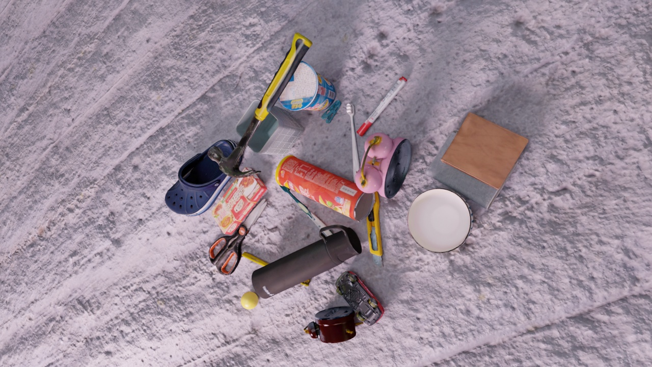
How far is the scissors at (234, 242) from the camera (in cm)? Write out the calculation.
Opposite edges: (263, 198), (227, 274)
Physical size across the line of sight: about 20.2 cm
Size in pixels = sqrt((263 - 227)^2 + (274 - 198)^2) = 84 px
Focal length: about 470 px
Depth = focal length * physical size / size in pixels = 470 * 20.2 / 84 = 113.0 cm
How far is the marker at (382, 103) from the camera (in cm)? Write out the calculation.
Opposite edges: (405, 77), (358, 134)
Physical size across the line of sight: about 15.0 cm
Size in pixels = sqrt((405 - 358)^2 + (134 - 77)^2) = 74 px
Depth = focal length * physical size / size in pixels = 470 * 15.0 / 74 = 95.3 cm
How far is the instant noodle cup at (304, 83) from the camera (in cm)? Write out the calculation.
Opposite edges: (311, 66), (286, 108)
Physical size across the line of sight: about 10.3 cm
Size in pixels = sqrt((311 - 286)^2 + (108 - 66)^2) = 49 px
Depth = focal length * physical size / size in pixels = 470 * 10.3 / 49 = 98.8 cm
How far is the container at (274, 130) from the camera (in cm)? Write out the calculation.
Opposite edges: (245, 112), (292, 146)
Physical size across the line of sight: about 12.8 cm
Size in pixels = sqrt((292 - 245)^2 + (146 - 112)^2) = 58 px
Depth = focal length * physical size / size in pixels = 470 * 12.8 / 58 = 103.7 cm
